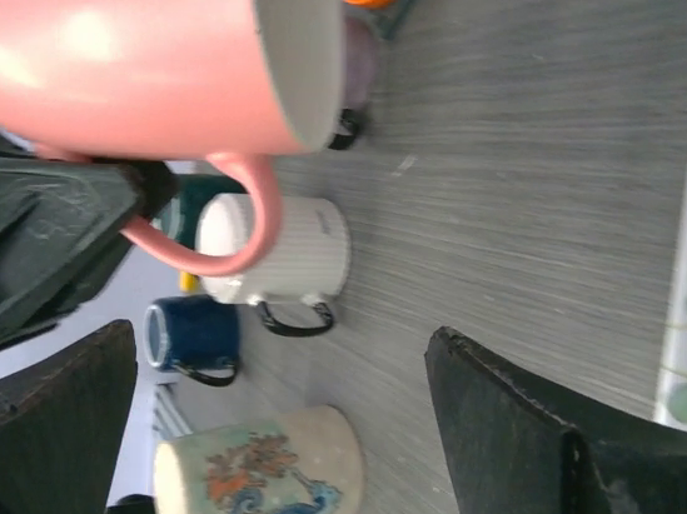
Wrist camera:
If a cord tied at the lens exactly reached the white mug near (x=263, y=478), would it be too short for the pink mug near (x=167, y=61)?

no

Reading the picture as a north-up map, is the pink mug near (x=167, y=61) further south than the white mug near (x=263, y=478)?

no

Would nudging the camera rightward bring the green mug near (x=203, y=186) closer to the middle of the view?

no

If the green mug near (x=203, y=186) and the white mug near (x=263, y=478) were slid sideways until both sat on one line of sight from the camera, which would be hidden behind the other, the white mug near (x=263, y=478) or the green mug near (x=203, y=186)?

the green mug

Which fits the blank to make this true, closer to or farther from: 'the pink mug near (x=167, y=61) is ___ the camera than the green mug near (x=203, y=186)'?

closer to

